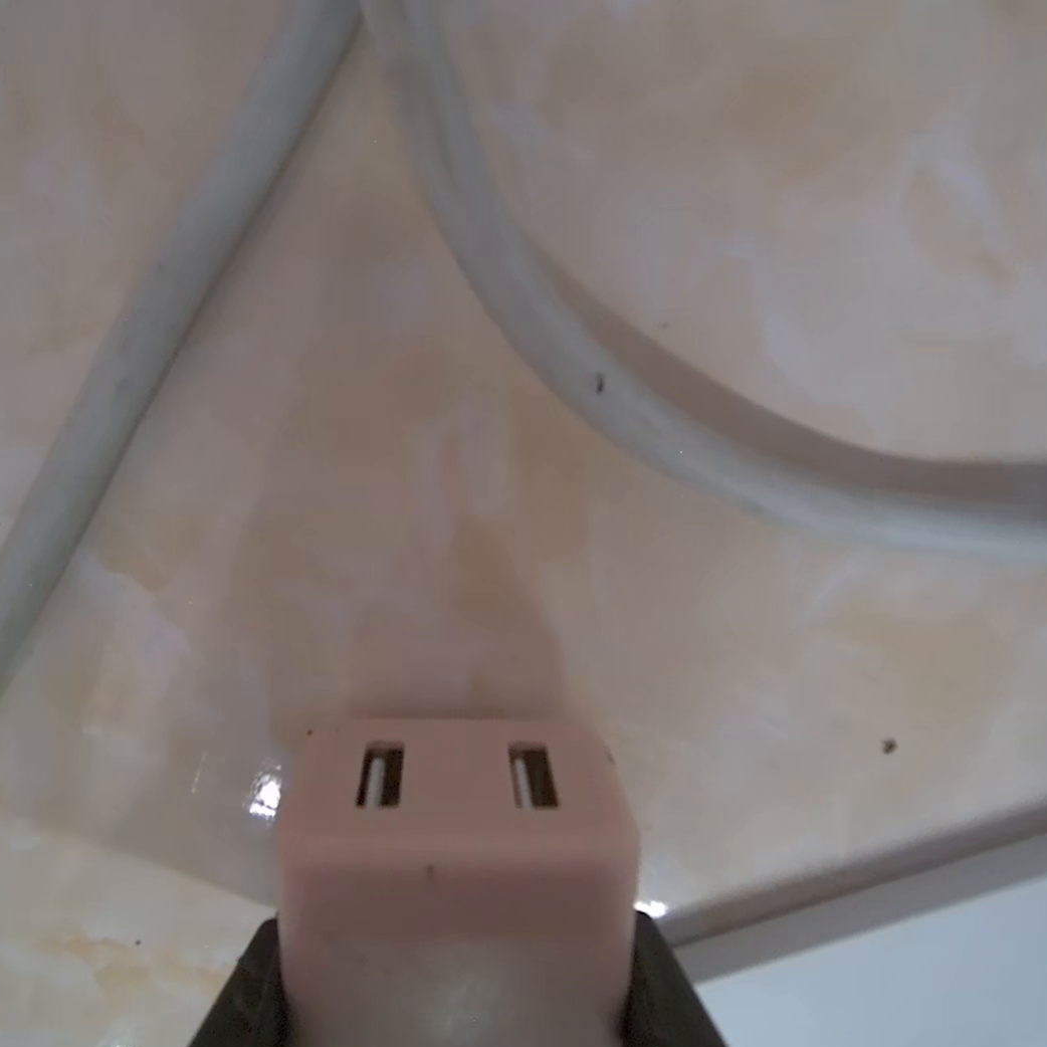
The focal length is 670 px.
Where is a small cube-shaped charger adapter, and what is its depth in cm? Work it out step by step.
Pixel: (457, 843)
Endpoints: (279, 936), (632, 936)
Apparent span = 632 - 279 = 353 px
True span: about 3.7 cm
Distance = focal length * true span / apparent span = 670 * 3.7 / 353 = 7.0 cm
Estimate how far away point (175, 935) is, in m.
0.102
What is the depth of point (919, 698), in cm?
9.3
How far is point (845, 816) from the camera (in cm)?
9.7
